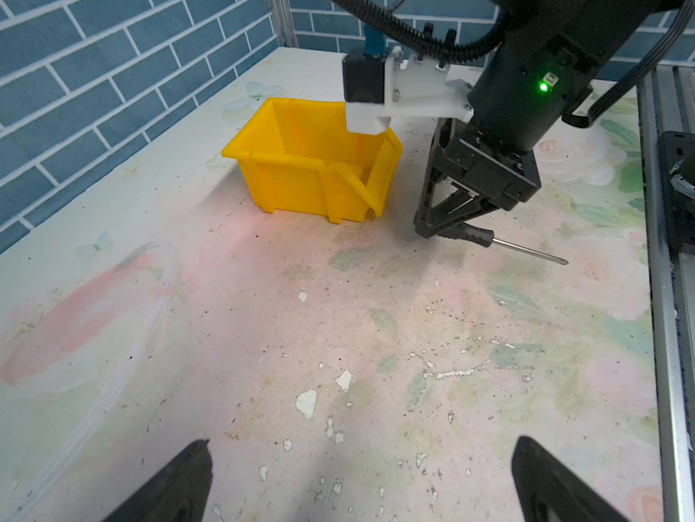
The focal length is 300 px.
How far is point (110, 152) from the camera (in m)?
0.49
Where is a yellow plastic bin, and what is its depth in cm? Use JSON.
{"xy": [317, 168], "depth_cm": 30.2}
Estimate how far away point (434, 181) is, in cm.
24.3
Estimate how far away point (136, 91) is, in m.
0.50
